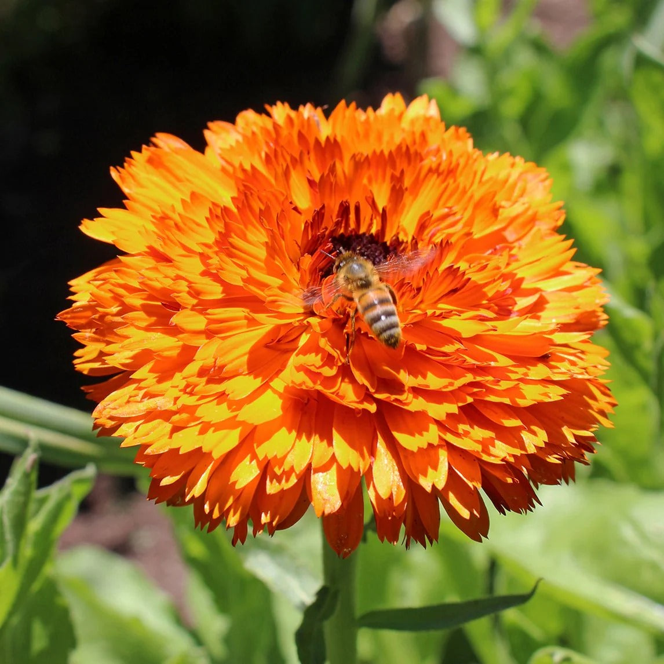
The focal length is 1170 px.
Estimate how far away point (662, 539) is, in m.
0.201
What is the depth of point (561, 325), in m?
0.148
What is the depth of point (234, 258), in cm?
14.3
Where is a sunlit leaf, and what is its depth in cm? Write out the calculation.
Location: (440, 613)
Edges: (358, 626), (532, 595)
Size in pixels = √((532 − 358)² + (626 − 595)²) = 177 px
Actual size ≈ 2.3 cm
Depth = focal length × actual size ÷ size in pixels = 1170 × 2.3 ÷ 177 = 15.2 cm
